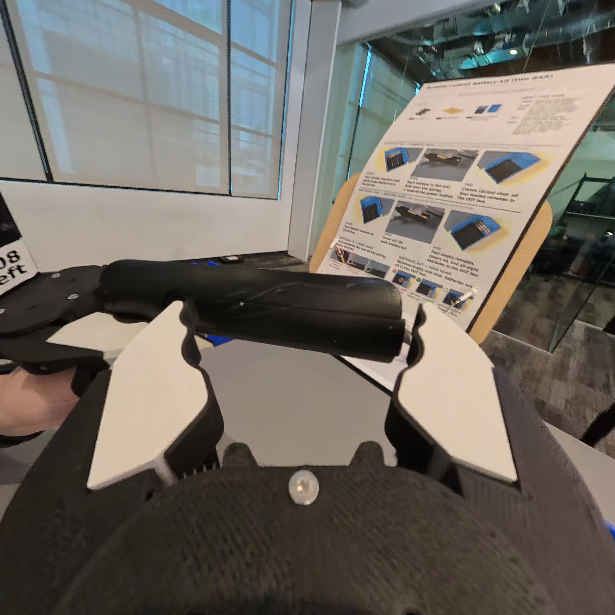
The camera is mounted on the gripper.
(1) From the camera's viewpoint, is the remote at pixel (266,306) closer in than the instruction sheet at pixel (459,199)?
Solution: yep
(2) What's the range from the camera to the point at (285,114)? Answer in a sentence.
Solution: The depth is 10.1ft.
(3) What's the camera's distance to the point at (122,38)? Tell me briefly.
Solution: Roughly 6.6ft.
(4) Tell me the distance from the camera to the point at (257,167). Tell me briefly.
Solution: Around 10.4ft.
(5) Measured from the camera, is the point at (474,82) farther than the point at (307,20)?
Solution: nope
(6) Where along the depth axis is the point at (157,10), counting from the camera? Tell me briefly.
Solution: Close to 6.9ft.
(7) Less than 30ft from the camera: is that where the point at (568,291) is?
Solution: yep
